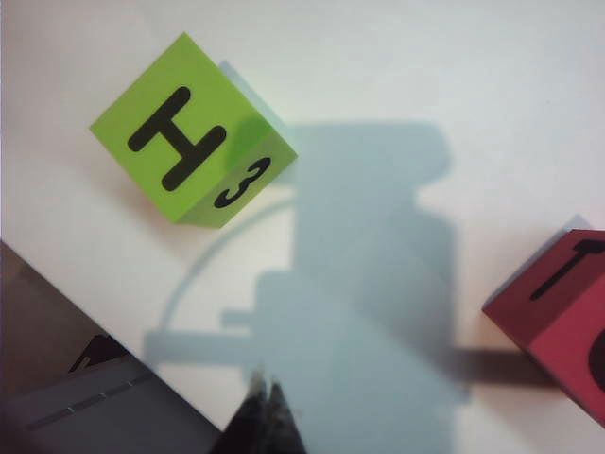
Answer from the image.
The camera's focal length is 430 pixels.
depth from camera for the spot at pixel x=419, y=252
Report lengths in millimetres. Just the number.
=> 191
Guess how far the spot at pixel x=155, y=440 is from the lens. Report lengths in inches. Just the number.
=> 20.0
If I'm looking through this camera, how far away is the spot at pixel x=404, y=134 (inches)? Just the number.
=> 7.6
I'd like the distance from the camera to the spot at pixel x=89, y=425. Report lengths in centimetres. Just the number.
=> 47.5
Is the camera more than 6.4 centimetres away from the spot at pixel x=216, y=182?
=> Yes.
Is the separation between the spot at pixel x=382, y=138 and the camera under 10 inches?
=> Yes.
